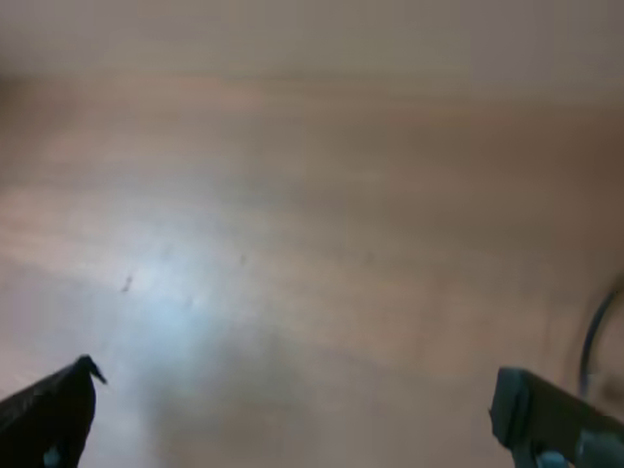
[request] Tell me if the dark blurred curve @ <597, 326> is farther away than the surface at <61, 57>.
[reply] no
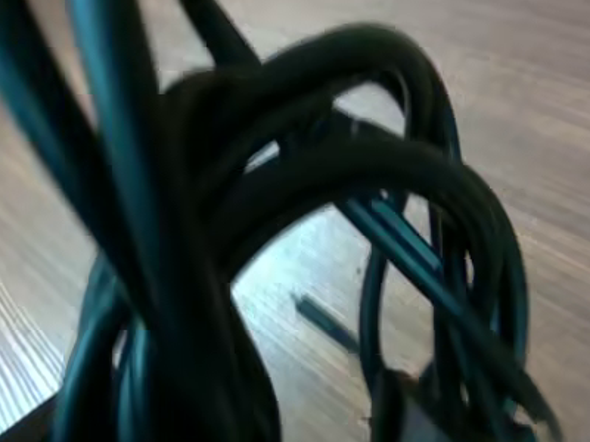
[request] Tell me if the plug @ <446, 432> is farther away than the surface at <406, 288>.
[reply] no
